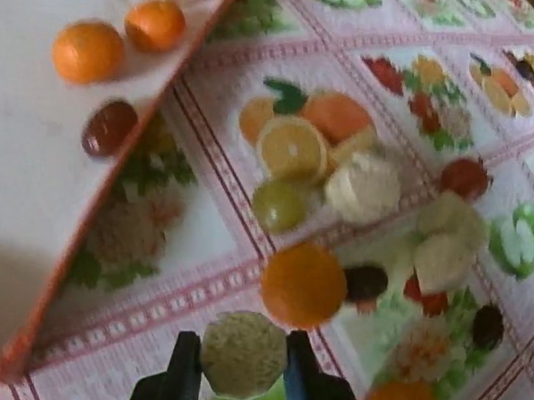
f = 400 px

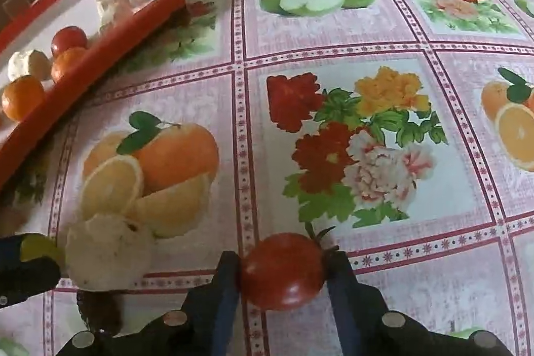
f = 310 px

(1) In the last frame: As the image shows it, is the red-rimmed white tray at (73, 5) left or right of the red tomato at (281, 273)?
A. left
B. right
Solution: A
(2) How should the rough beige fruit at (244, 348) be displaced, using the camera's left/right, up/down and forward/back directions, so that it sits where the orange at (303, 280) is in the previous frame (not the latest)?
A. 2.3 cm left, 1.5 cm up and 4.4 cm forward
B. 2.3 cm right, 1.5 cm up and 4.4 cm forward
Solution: B
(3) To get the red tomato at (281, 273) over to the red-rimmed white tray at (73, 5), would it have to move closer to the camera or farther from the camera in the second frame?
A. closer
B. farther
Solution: B
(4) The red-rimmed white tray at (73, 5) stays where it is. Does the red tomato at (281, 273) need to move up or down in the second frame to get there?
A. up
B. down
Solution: A
